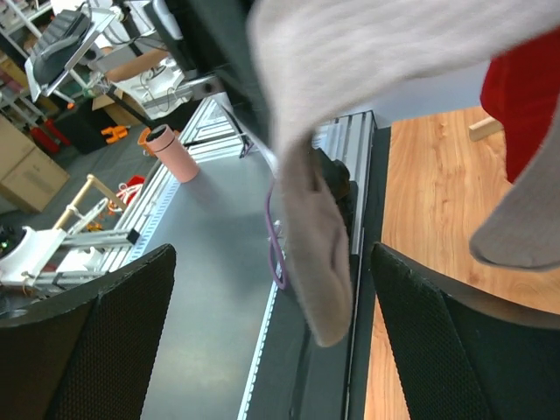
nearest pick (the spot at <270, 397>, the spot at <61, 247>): the spot at <270, 397>
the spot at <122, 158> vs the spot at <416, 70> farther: the spot at <122, 158>
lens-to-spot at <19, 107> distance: 435.6cm
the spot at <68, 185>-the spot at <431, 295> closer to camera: the spot at <431, 295>
